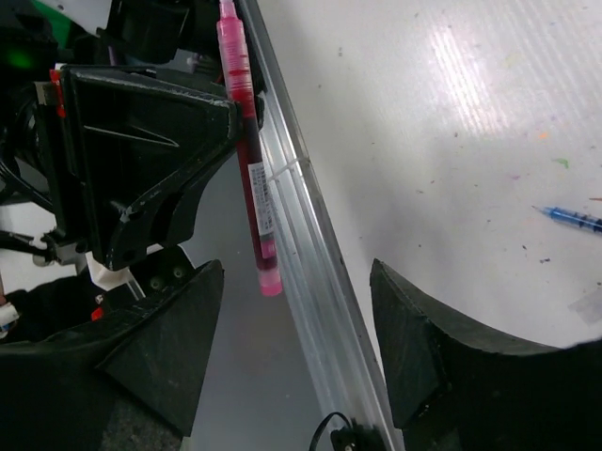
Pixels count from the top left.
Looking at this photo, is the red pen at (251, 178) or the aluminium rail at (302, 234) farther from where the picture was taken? Farther: the aluminium rail
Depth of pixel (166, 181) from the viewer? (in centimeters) It's 16 centimeters away.
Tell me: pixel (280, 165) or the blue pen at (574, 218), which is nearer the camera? The blue pen at (574, 218) sits closer.
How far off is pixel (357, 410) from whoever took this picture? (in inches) Close to 16 inches.
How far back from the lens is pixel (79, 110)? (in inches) About 6 inches.
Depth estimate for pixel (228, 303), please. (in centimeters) That's 56 centimeters.
